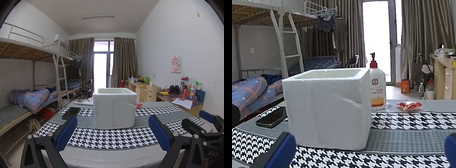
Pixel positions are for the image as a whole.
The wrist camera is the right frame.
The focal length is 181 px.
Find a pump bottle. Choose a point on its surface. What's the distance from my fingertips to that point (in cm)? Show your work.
Where the fingertips would meet: at (371, 132), depth ≈ 12.9 cm
Pump bottle: at (377, 87), depth ≈ 60.1 cm
Ahead = object depth - fingertip depth = 60.1 - 12.9 = 47.2 cm
Right of the fingertips ≈ 2.4 cm
Down from the fingertips ≈ -1.8 cm
Distance = sqrt(ahead^2 + right^2 + down^2) = sqrt(47.2^2 + 2.4^2 + (-1.8)^2) = 47.3 cm
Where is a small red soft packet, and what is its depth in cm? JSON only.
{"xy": [409, 106], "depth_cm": 57.9}
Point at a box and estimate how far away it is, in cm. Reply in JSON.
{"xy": [329, 108], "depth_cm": 35.4}
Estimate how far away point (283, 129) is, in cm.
47.8
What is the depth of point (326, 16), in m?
3.025
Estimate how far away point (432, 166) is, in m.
0.306
